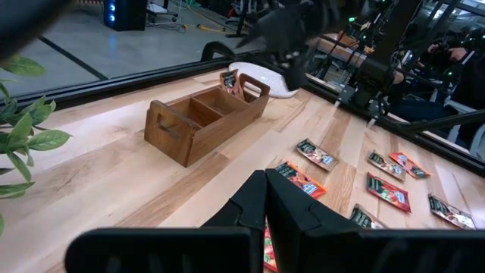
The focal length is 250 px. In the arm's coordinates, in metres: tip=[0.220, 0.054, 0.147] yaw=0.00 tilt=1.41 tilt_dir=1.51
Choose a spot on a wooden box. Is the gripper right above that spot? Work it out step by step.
Wooden box: at (198, 128)
Spot straight below the gripper: below the picture
Offset right in the picture ≈ -0.040 m
Offset up in the picture ≈ 0.183 m
Picture right, in the arm's axes = (cos(yaw), sin(yaw)) = (cos(0.00), sin(0.00)) = (1.000, 0.000)
Picture up, in the arm's axes = (-sin(yaw), cos(yaw)) = (0.000, 1.000)
Move = offset right × picture right + offset up × picture up = -0.040 × (1.000, 0.000) + 0.183 × (0.000, 1.000) = (-0.040, 0.183) m
Target = tip + move = (0.220, 0.054) + (-0.040, 0.183) = (0.180, 0.237) m
Distance to move = √((-0.040)² + 0.183²) = 0.187 m
Lined up (within 0.02 m)? 0.187 ≥ 0.02, so no
